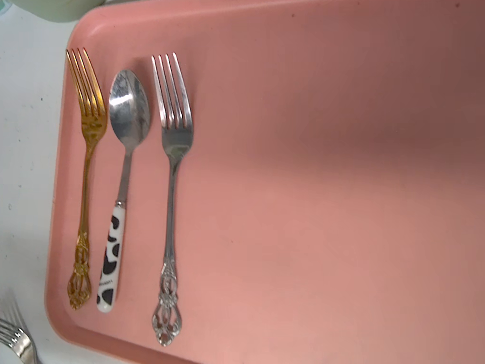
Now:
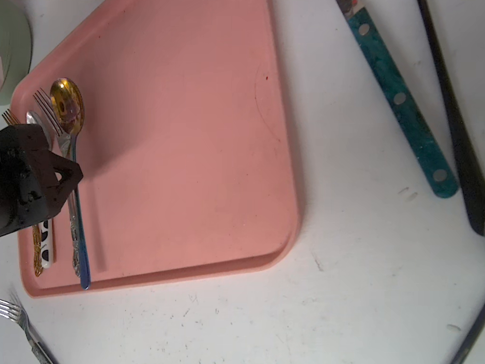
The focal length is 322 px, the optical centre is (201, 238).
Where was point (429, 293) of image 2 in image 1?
out of view
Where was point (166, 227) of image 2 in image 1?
[351, 350]
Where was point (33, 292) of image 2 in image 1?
[64, 330]
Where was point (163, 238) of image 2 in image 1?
[342, 362]
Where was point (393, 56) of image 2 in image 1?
out of view
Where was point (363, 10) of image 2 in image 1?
out of view
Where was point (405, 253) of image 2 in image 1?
out of view
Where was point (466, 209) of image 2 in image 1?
out of view
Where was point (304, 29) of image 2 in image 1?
out of view
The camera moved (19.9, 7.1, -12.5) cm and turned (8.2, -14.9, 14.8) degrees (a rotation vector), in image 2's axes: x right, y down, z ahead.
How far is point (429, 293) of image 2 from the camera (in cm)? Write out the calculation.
Same point in image 1: out of view, so can't triangulate
Depth ~ 18.2 cm
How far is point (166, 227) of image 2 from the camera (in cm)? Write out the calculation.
Same point in image 1: (351, 350)
Lens distortion: small, but non-square pixels can throw off triangulation
Depth ~ 29.3 cm
